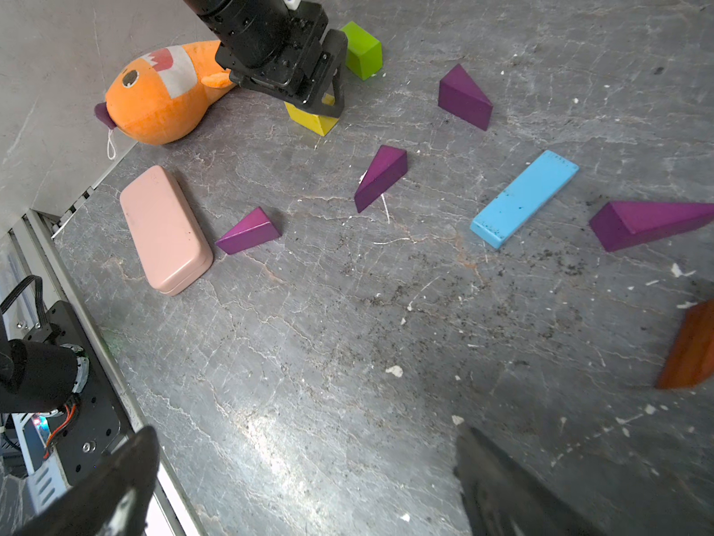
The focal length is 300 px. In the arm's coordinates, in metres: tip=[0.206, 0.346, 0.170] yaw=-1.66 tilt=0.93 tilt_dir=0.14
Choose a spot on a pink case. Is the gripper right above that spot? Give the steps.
Pink case: at (164, 229)
Going straight down, the gripper lands at: (373, 427)
Error right in the image: about -0.214 m
Error up in the image: about 0.183 m
Image right, in the arm's axes = (cos(yaw), sin(yaw)) = (cos(-1.66), sin(-1.66)) = (-0.089, -0.996)
Image up, in the arm's axes = (-sin(yaw), cos(yaw)) = (0.996, -0.089)
Move = error right * image right + error up * image up = -0.214 * (-0.089, -0.996) + 0.183 * (0.996, -0.089) = (0.201, 0.197) m
Target = tip + move = (0.206, 0.346) + (0.201, 0.197) = (0.407, 0.543) m
Distance to move = sqrt(0.201^2 + 0.197^2) = 0.281 m
Lined up (within 0.02 m)? 0.281 >= 0.02, so no
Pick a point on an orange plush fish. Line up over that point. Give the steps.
Orange plush fish: at (159, 97)
Going straight down, the gripper lands at: (373, 427)
Error right in the image: about -0.218 m
Error up in the image: about 0.326 m
Image right, in the arm's axes = (cos(yaw), sin(yaw)) = (cos(-1.66), sin(-1.66)) = (-0.089, -0.996)
Image up, in the arm's axes = (-sin(yaw), cos(yaw)) = (0.996, -0.089)
Move = error right * image right + error up * image up = -0.218 * (-0.089, -0.996) + 0.326 * (0.996, -0.089) = (0.344, 0.188) m
Target = tip + move = (0.206, 0.346) + (0.344, 0.188) = (0.550, 0.534) m
Distance to move = sqrt(0.344^2 + 0.188^2) = 0.392 m
Already lined up (within 0.02 m)? 0.392 >= 0.02, so no
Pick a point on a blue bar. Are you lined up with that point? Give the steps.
Blue bar: at (525, 197)
Going straight down, the gripper lands at: (373, 427)
Error right in the image: about 0.137 m
Error up in the image: about 0.160 m
Image right, in the arm's axes = (cos(yaw), sin(yaw)) = (cos(-1.66), sin(-1.66)) = (-0.089, -0.996)
Image up, in the arm's axes = (-sin(yaw), cos(yaw)) = (0.996, -0.089)
Move = error right * image right + error up * image up = 0.137 * (-0.089, -0.996) + 0.160 * (0.996, -0.089) = (0.147, -0.151) m
Target = tip + move = (0.206, 0.346) + (0.147, -0.151) = (0.353, 0.195) m
Distance to move = sqrt(0.147^2 + (-0.151)^2) = 0.211 m
Lined up (within 0.02 m)? 0.211 >= 0.02, so no
